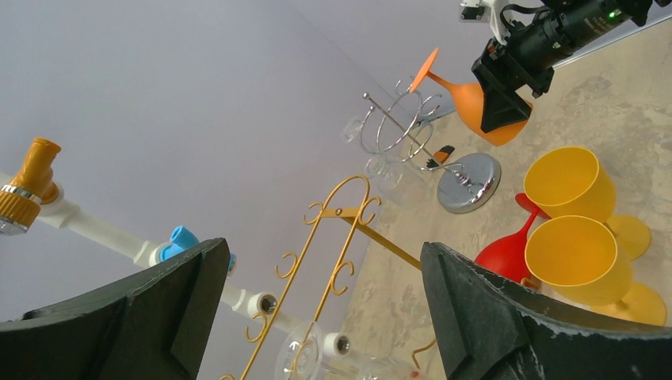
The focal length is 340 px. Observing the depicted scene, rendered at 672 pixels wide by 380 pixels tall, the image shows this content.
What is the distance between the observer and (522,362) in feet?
0.22

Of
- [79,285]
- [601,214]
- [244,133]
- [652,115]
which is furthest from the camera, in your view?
[244,133]

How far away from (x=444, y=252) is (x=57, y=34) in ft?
2.57

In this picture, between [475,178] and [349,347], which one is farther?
[475,178]

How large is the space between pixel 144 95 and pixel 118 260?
1.044 ft

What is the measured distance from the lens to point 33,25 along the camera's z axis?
583 mm

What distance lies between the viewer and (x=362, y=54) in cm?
95.5

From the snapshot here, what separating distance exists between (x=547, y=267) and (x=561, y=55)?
0.25 metres

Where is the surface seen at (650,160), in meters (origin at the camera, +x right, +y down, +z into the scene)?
(0.447, -0.047, 0.488)

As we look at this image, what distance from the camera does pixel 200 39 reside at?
2.447 ft

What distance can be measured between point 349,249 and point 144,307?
797 mm

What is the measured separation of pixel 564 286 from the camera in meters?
0.33

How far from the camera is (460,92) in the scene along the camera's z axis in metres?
0.51

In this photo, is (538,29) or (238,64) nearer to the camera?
(538,29)

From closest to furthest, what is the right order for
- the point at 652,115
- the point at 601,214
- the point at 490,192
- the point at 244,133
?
1. the point at 601,214
2. the point at 652,115
3. the point at 490,192
4. the point at 244,133

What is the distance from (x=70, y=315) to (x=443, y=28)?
89.7cm

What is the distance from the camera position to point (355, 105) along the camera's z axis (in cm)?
97.1

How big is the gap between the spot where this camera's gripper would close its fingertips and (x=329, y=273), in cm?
69.9

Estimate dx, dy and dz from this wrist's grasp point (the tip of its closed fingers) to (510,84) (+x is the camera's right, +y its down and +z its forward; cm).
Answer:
(22.5, -16.3, 28.4)

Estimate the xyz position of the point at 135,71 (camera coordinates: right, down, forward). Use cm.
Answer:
(-40.3, -23.7, 65.9)

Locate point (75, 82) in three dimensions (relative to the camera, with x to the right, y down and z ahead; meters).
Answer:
(-0.475, -0.197, 0.602)

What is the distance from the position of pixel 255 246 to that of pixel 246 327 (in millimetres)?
164

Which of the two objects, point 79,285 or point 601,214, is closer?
point 601,214

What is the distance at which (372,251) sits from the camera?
2.874 feet

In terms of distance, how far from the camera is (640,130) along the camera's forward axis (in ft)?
1.71

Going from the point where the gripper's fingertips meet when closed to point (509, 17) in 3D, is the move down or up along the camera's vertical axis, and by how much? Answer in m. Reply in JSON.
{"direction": "up", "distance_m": 0.247}

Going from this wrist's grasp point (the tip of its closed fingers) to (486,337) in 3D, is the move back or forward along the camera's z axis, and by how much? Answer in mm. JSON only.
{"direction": "back", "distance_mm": 64}
